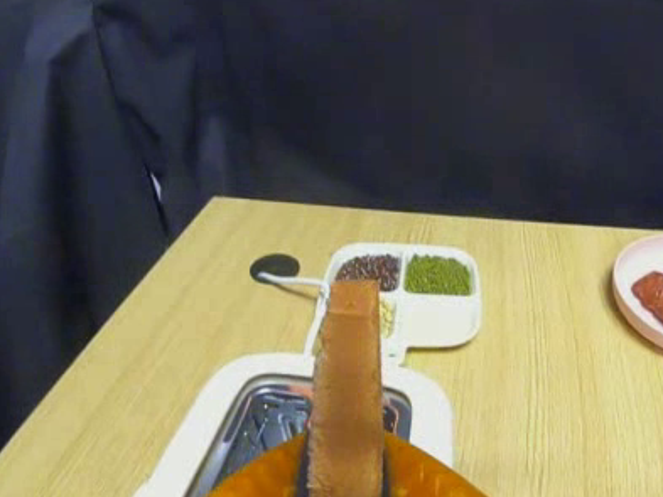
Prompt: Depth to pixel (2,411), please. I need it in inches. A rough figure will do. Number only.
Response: 34

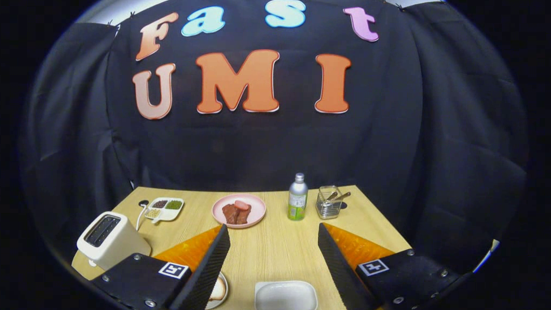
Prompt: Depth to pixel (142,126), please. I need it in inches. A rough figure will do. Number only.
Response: 31

